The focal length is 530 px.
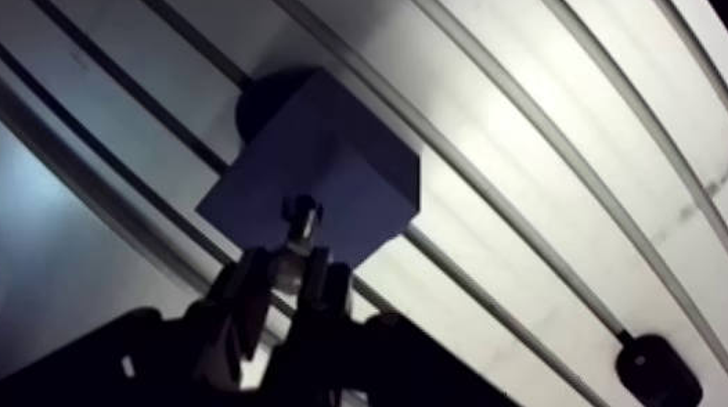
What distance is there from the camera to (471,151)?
0.946ft

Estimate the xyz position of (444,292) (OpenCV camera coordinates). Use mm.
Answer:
(51, 56, 328)

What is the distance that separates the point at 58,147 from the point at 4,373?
0.258m

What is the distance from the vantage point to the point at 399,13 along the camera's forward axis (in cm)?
26.1

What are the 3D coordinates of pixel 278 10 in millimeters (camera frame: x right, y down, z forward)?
(-46, -102, 266)

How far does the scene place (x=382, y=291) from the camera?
1.087 ft

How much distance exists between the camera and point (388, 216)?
233mm

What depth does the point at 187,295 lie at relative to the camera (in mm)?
337

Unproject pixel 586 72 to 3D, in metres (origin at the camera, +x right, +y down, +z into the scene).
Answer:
(0.119, -0.071, 0.263)

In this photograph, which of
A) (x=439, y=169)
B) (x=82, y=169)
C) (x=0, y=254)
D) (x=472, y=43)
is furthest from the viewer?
(x=0, y=254)

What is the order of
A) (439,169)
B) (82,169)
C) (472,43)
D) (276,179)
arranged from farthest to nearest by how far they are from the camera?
(82,169)
(439,169)
(472,43)
(276,179)

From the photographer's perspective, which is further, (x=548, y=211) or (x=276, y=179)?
(x=548, y=211)

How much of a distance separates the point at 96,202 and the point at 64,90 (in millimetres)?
77

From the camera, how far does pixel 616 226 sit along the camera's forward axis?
298 millimetres

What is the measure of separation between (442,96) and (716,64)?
6.49 inches

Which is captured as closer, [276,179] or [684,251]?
[276,179]

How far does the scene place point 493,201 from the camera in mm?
308

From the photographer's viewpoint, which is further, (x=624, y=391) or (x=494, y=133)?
(x=624, y=391)

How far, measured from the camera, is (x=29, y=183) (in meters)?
0.311

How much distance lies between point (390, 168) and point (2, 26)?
277 mm

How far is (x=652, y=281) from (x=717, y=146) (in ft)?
0.329

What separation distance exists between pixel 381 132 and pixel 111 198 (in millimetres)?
188

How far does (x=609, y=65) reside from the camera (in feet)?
0.872
